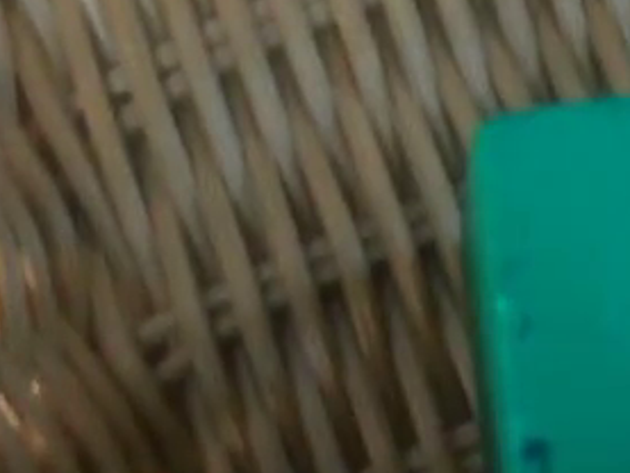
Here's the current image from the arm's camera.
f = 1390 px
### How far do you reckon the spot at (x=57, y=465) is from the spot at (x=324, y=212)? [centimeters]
approx 3.5 cm

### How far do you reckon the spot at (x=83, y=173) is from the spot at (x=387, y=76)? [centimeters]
approx 3.2 cm

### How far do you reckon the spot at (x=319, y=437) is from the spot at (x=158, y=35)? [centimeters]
approx 4.3 cm

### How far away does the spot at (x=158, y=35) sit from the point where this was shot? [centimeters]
It's 14.2 cm away.

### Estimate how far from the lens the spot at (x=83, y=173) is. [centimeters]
It's roughly 13.8 cm from the lens.

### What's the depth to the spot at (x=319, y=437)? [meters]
I'd estimate 0.136 m.

